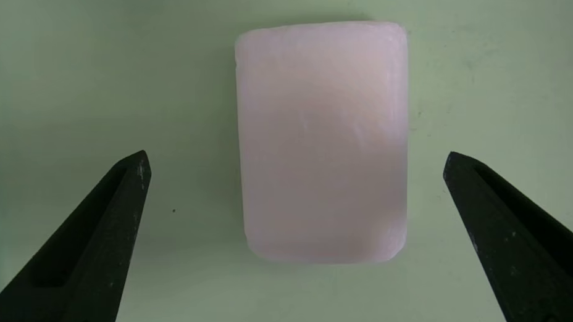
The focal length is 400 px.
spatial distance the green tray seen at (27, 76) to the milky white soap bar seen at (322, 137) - 13.0 centimeters.
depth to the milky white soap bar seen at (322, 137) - 14.0 centimeters.
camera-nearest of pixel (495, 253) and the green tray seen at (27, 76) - Pixel (495, 253).
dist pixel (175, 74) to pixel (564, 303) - 14.7 centimeters.
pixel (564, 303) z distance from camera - 7.4 centimeters.
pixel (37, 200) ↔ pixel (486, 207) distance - 17.7 centimeters.
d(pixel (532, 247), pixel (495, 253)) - 1.5 centimeters.
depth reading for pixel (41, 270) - 7.5 centimeters.
